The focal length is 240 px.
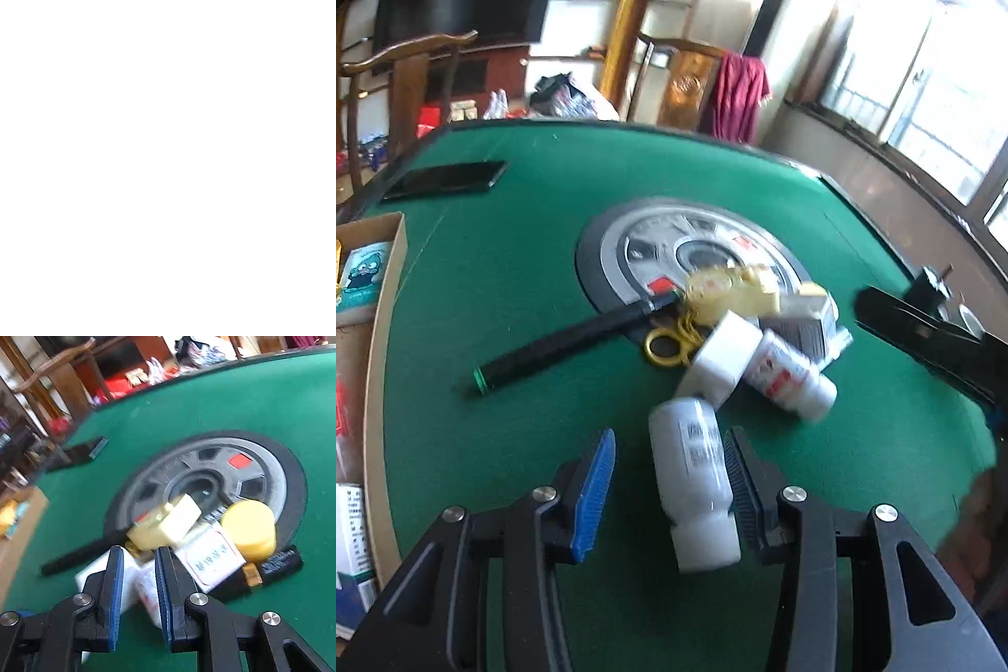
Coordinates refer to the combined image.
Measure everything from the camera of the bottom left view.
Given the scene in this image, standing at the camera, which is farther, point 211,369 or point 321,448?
point 211,369

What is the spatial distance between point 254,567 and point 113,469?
0.915 ft

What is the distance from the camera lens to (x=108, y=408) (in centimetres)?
65.2

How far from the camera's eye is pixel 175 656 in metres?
0.148

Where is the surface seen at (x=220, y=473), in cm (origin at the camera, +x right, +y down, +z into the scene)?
(5.8, -3.3, 26.0)

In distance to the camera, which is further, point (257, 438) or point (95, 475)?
point (95, 475)

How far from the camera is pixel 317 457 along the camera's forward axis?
0.709ft

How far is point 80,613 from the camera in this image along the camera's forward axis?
0.227ft

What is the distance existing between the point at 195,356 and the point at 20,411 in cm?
257.6

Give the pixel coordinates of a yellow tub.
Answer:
(249, 529)

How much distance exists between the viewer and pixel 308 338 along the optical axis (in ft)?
2.398

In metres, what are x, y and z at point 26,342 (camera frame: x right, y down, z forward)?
(-1.567, -1.872, 1.928)

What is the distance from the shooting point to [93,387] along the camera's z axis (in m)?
2.353

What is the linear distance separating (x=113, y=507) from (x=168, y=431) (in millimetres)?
162

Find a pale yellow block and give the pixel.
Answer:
[168, 523]

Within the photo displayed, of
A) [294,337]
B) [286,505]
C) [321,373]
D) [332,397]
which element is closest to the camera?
[286,505]

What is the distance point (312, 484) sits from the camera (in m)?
0.198

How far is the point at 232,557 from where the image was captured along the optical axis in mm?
146

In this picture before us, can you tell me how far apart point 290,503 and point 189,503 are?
9.5 cm
